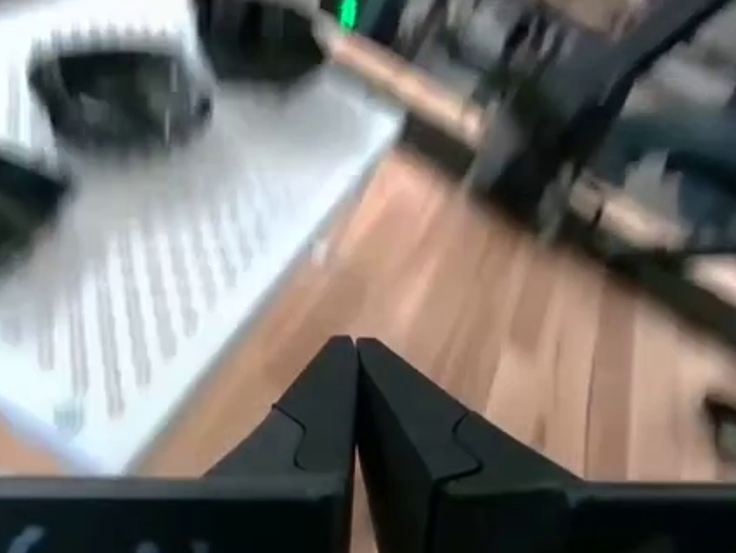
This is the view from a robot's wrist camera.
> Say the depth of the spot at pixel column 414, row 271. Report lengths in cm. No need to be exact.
About 54 centimetres from the camera.
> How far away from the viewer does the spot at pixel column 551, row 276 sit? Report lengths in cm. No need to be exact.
Close to 63 centimetres.
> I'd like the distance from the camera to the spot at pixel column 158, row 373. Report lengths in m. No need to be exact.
Roughly 0.21 metres.
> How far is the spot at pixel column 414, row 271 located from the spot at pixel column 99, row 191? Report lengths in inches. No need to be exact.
Close to 13 inches.
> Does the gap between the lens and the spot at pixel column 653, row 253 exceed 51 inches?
no
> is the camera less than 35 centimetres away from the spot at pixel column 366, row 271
no
